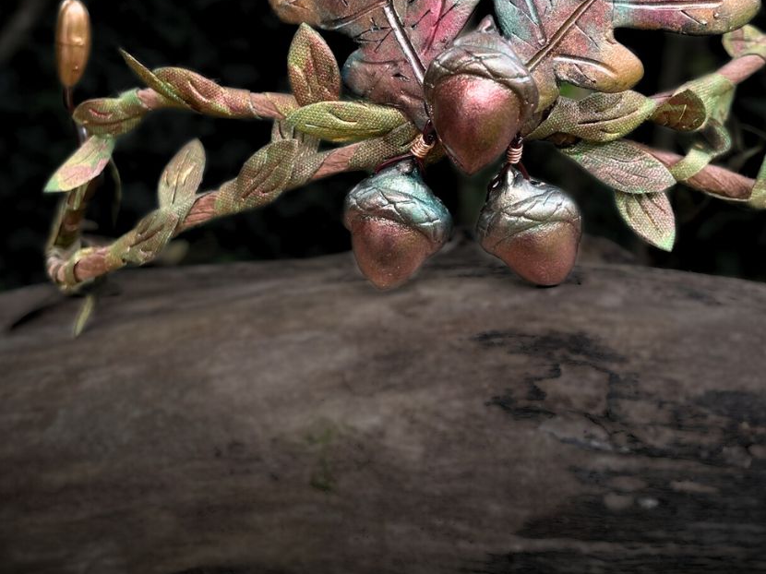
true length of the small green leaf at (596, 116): 2.7 centimeters
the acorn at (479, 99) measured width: 2.2 centimeters
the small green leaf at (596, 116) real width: 1.0 centimeters
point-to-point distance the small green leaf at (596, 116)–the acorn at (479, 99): 3.5 centimeters
